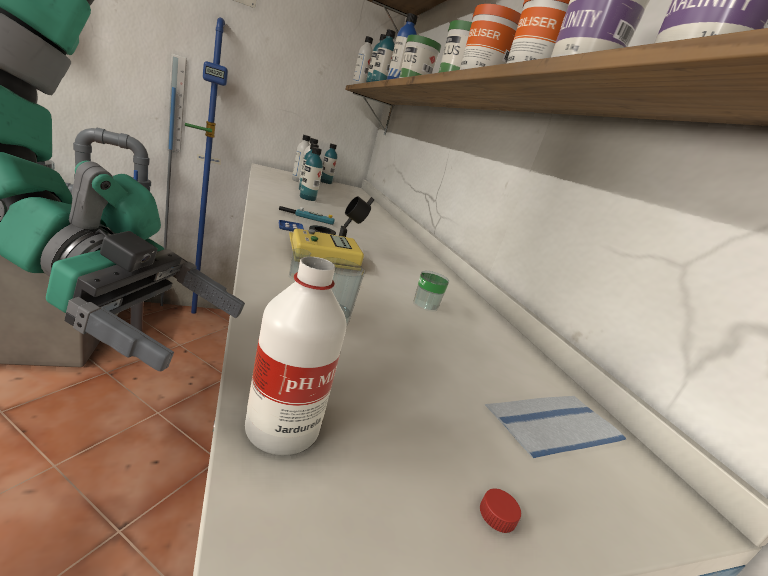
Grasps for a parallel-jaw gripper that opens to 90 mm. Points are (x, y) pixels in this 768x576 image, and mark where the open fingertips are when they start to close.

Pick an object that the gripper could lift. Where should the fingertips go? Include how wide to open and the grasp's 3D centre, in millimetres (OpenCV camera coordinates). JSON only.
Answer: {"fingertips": [[472, 493], [526, 534]], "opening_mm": 60, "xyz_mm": [116, 229, 390]}

